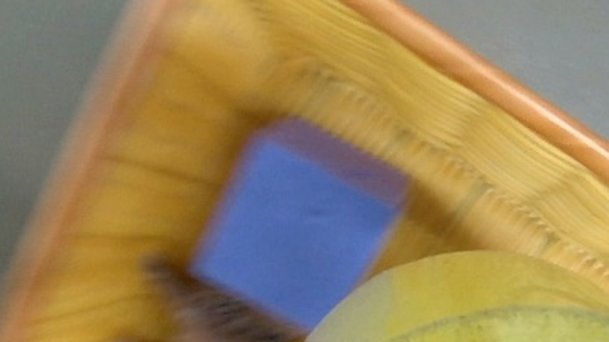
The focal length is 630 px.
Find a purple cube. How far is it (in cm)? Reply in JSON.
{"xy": [310, 208], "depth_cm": 24.0}
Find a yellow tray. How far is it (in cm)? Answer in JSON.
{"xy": [248, 29], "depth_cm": 25.9}
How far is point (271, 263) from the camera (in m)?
0.247
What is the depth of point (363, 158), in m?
0.271
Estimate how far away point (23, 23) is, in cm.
30.1
